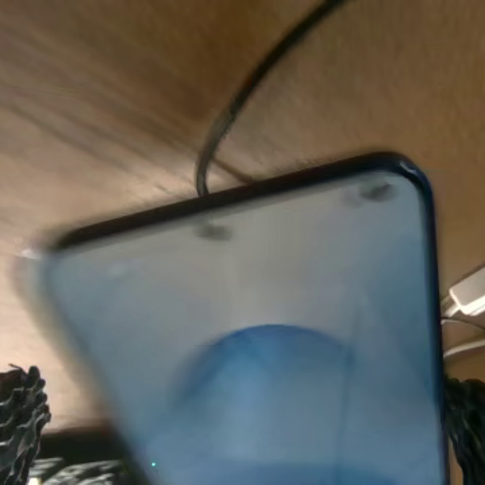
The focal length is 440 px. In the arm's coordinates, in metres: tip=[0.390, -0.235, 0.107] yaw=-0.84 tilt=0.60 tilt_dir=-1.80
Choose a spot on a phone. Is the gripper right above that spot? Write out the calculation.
Phone: pixel (239, 302)
Going straight down, the gripper lands at: (248, 398)
Error right in the picture ≈ 0.003 m
Error up in the picture ≈ 0.023 m
Picture right, in the arm's axes = (cos(yaw), sin(yaw)) = (cos(-0.84), sin(-0.84)) = (0.667, -0.745)
Picture up, in the arm's axes = (-sin(yaw), cos(yaw)) = (0.745, 0.667)
Move = error right · picture right + error up · picture up = 0.003 · (0.667, -0.745) + 0.023 · (0.745, 0.667) = (0.019, 0.013) m
Goal = tip + move = (0.390, -0.235) + (0.019, 0.013) = (0.409, -0.222) m
Distance to move = √(0.019² + 0.013²) = 0.023 m
Lined up (within 0.02 m)? 0.023 ≥ 0.02, so no
